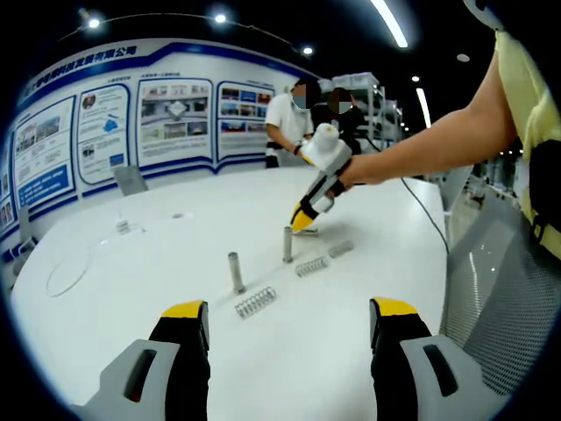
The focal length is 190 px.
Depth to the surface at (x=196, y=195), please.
0.69m

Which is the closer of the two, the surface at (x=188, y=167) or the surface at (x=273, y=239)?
The surface at (x=273, y=239)

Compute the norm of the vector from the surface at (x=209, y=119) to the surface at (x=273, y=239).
2.27m

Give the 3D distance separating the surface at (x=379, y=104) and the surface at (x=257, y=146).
2.14m

